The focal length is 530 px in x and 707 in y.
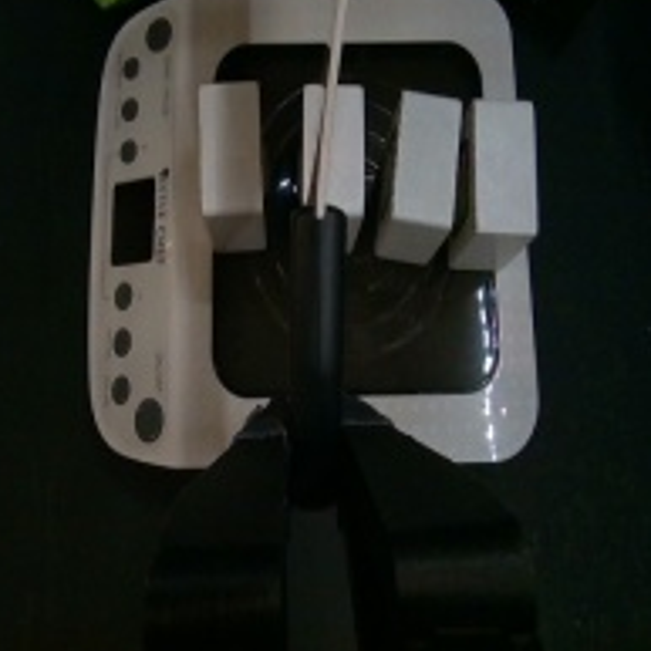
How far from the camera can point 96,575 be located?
222mm

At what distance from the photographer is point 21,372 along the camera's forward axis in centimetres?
23.3

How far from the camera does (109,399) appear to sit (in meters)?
0.213

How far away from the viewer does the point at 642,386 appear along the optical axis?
248 mm

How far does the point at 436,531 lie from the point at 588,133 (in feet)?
0.776

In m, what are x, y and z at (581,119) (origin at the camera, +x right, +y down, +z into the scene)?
(0.123, -0.074, 0.265)

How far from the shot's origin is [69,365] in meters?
0.235

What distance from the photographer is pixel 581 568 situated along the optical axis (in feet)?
0.778

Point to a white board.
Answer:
[143,237]

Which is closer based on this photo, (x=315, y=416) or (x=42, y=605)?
(x=315, y=416)

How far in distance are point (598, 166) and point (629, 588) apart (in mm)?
143

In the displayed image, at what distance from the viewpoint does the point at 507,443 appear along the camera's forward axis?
8.63 inches

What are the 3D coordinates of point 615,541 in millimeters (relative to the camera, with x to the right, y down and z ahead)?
(126, 70, 239)

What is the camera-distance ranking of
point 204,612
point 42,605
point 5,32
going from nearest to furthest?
point 204,612
point 42,605
point 5,32

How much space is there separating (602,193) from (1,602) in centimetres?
30.6

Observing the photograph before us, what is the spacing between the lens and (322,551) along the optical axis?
0.229m

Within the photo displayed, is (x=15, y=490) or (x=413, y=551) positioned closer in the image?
(x=413, y=551)

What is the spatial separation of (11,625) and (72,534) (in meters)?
0.037
